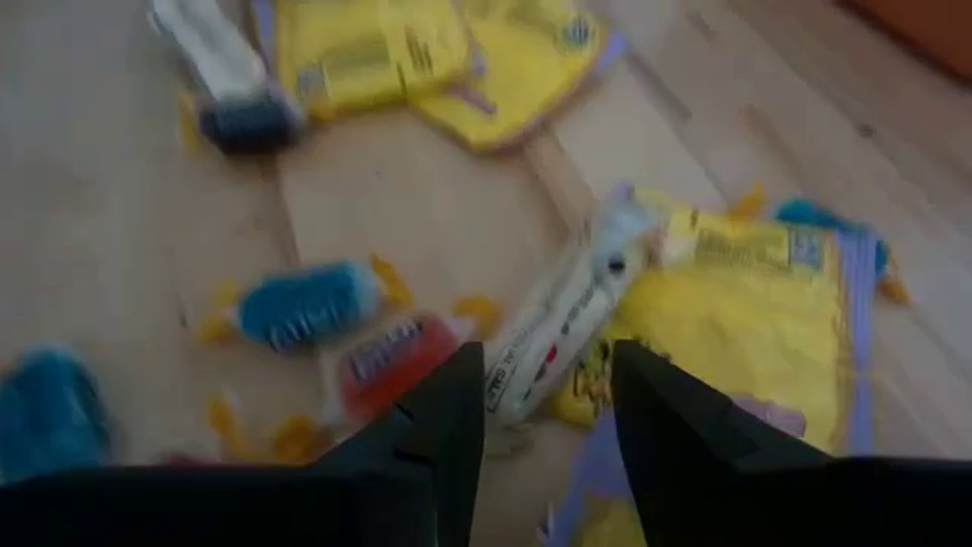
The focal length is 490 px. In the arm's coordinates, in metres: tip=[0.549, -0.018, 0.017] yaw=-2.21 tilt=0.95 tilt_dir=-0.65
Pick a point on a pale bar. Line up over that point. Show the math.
Pale bar: at (565, 322)
Where the gripper would land: (534, 374)
Error right in the image ≈ 0.008 m
Error up in the image ≈ 0.012 m
Image right, in the arm's axes = (cos(yaw), sin(yaw)) = (cos(-2.21), sin(-2.21)) = (-0.597, -0.803)
Image up, in the arm's axes = (-sin(yaw), cos(yaw)) = (0.803, -0.597)
Move = error right × image right + error up × image up = 0.008 × (-0.597, -0.803) + 0.012 × (0.803, -0.597) = (0.005, -0.014) m
Goal = tip + move = (0.549, -0.018) + (0.005, -0.014) = (0.554, -0.032) m
Length of the move = √(0.005² + (-0.014)²) = 0.015 m
Lined up to begin with (within 0.02 m)? 0.015 < 0.02, so yes
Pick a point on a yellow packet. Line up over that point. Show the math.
Yellow packet: at (744, 328)
Where the gripper would land: (534, 374)
Error right in the image ≈ 0.054 m
Error up in the image ≈ 0.014 m
Image right, in the arm's axes = (cos(yaw), sin(yaw)) = (cos(-2.21), sin(-2.21)) = (-0.597, -0.803)
Image up, in the arm's axes = (-sin(yaw), cos(yaw)) = (0.803, -0.597)
Move = error right × image right + error up × image up = 0.054 × (-0.597, -0.803) + 0.014 × (0.803, -0.597) = (-0.021, -0.052) m
Goal = tip + move = (0.549, -0.018) + (-0.021, -0.052) = (0.528, -0.070) m
Length of the move = √((-0.021)² + (-0.052)²) = 0.056 m
Lined up to begin with (within 0.02 m)? 0.056 ≥ 0.02, so no
